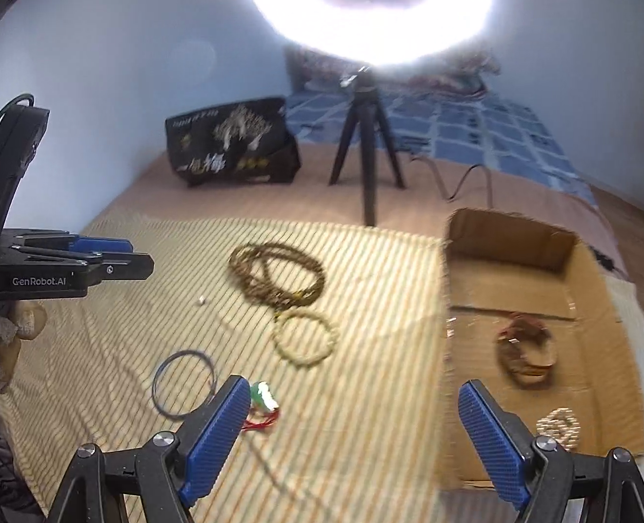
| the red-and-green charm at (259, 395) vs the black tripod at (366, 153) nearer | red-and-green charm |
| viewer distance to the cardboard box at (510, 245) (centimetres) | 29.3 |
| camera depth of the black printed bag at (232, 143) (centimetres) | 45.2 |
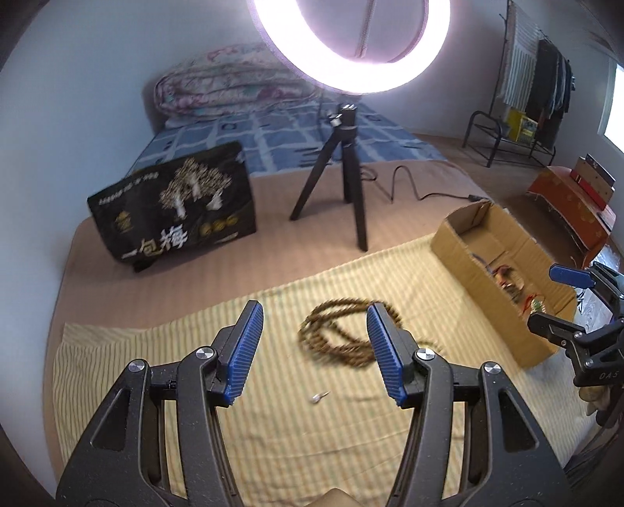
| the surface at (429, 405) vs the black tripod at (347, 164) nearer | surface at (429, 405) |
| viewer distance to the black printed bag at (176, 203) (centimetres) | 27.7 |
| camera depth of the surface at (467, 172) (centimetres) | 131.4 |
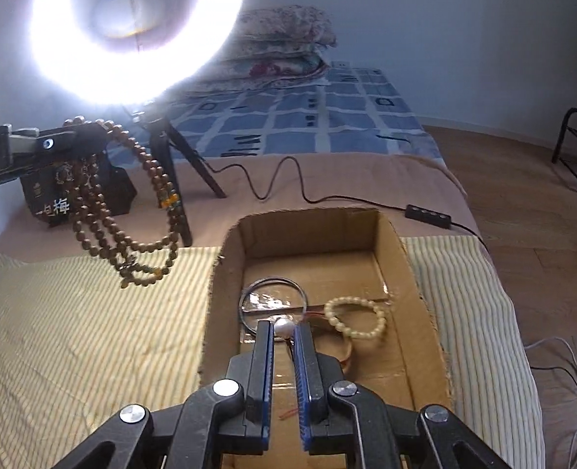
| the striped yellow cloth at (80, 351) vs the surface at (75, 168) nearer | surface at (75, 168) |
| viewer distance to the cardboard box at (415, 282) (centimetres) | 24.6 |
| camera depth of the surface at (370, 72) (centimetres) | 124.8 |
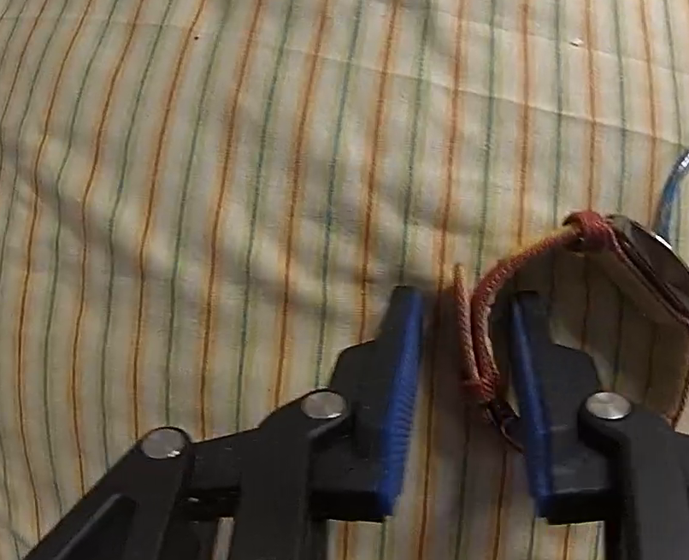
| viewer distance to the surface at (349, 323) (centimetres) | 12.6 |
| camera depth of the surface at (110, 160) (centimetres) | 13.0 |
